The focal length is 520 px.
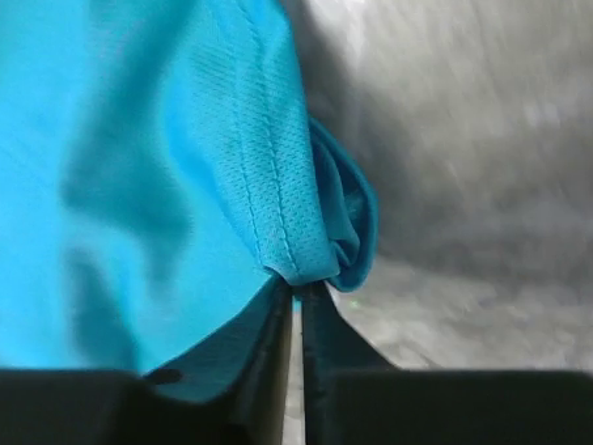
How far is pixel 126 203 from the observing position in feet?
0.635

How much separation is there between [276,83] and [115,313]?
0.484ft

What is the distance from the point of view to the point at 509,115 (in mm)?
119

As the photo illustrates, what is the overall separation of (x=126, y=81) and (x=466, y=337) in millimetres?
132

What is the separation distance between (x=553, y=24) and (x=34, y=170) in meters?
0.195

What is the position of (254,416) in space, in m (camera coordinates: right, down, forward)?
(-0.006, 0.028, 0.075)

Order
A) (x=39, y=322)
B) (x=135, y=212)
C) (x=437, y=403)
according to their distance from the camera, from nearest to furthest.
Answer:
(x=437, y=403), (x=135, y=212), (x=39, y=322)

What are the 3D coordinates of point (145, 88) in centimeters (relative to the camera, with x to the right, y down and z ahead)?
(-4.8, -4.2, 16.4)

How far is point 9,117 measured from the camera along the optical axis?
20.7 cm

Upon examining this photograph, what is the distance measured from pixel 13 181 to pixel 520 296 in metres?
0.207

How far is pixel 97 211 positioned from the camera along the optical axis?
0.658 ft

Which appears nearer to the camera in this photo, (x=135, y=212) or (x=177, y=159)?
(x=177, y=159)

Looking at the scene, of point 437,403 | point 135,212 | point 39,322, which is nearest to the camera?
point 437,403

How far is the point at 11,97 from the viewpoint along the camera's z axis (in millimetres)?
201

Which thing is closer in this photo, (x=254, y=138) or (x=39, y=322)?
(x=254, y=138)

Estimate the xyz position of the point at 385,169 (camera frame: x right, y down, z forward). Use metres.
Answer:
(0.025, -0.015, 0.141)

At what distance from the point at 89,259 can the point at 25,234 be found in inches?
1.72

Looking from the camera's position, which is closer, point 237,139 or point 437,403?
point 437,403

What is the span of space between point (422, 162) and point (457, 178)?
1.0cm

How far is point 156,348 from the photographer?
227 millimetres

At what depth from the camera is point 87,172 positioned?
192 mm

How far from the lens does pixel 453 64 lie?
0.119m

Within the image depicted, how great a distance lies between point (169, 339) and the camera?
22.0 centimetres
